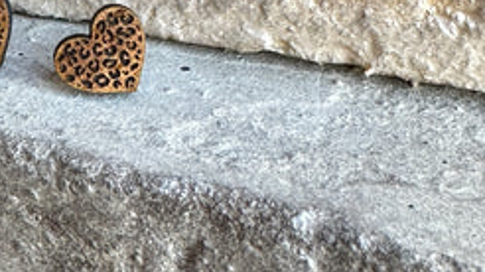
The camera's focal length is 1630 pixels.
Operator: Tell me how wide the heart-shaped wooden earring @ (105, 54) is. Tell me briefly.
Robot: The heart-shaped wooden earring @ (105, 54) is approximately 1.1 cm in width.
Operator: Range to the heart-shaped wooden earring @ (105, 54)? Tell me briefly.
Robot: The depth of the heart-shaped wooden earring @ (105, 54) is 19.9 cm.
